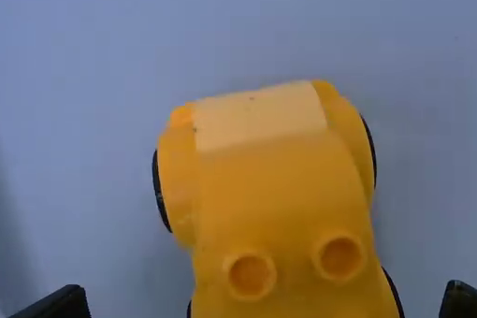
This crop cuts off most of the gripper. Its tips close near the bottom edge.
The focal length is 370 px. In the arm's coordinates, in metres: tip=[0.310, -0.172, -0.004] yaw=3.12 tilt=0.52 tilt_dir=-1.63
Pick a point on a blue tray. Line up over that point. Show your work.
Blue tray: at (456, 36)
Where the gripper would land: (263, 304)
Error right in the picture ≈ 0.072 m
Error up in the picture ≈ 0.086 m
Picture right, in the arm's axes = (cos(yaw), sin(yaw)) = (cos(3.12), sin(3.12)) = (-1.000, 0.022)
Picture up, in the arm's axes = (-sin(yaw), cos(yaw)) = (-0.022, -1.000)
Move = error right × picture right + error up × picture up = 0.072 × (-1.000, 0.022) + 0.086 × (-0.022, -1.000) = (-0.074, -0.084) m
Goal = tip + move = (0.310, -0.172) + (-0.074, -0.084) = (0.236, -0.256) m
Length of the move = √((-0.074)² + (-0.084)²) = 0.112 m
Already lined up (within 0.02 m)? 0.112 ≥ 0.02, so no
